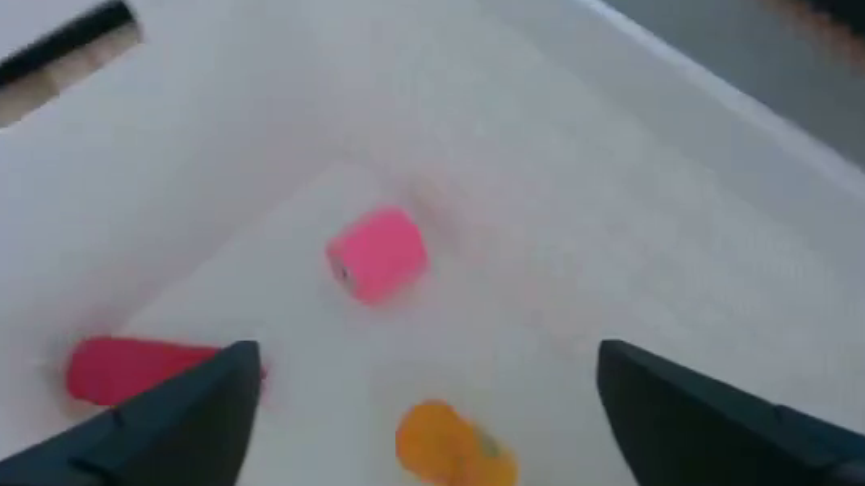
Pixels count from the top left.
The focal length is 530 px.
Input: Quick check: fingertips to the pink roll, along the approach axis, how far?
Output: 22.7 cm.
Input: am i left of the pink roll
Output: Nope.
Input: If I'm looking through this camera, how far away is the red cylinder?
Output: 33.4 cm.
Input: lateral delta fingertips to the red cylinder
Output: Left: 18.0 cm.
